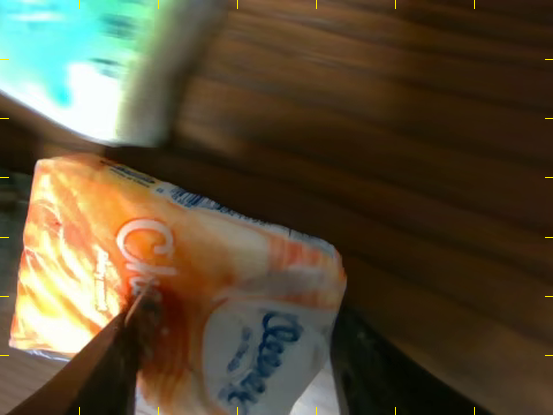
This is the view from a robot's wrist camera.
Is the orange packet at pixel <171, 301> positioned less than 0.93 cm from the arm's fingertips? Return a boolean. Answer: false
